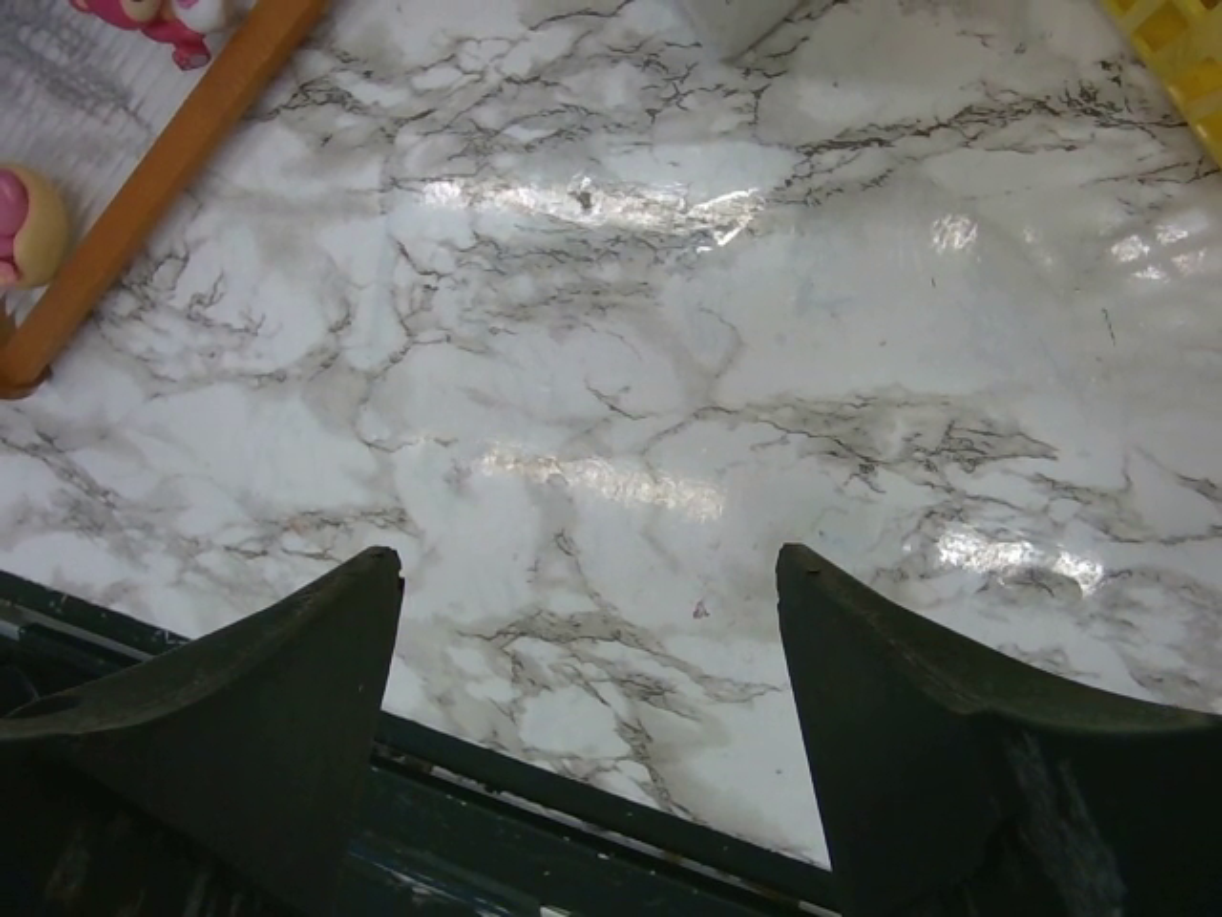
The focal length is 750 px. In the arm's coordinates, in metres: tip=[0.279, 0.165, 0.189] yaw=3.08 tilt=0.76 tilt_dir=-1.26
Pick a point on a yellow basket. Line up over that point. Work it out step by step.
Yellow basket: pixel (1173, 33)
Where the gripper would land: (741, 439)
Error right in the image ≈ 0.126 m
Error up in the image ≈ 0.123 m
Image right, in the arm's axes = (cos(yaw), sin(yaw)) = (cos(3.08), sin(3.08)) = (-0.998, 0.062)
Image up, in the arm's axes = (-sin(yaw), cos(yaw)) = (-0.062, -0.998)
Move = error right * image right + error up * image up = 0.126 * (-0.998, 0.062) + 0.123 * (-0.062, -0.998) = (-0.133, -0.115) m
New position = tip + move = (0.279, 0.165) + (-0.133, -0.115) = (0.146, 0.050) m
Length of the move = sqrt((-0.133)^2 + (-0.115)^2) = 0.176 m
Already lined up (within 0.02 m)? 0.176 >= 0.02, so no
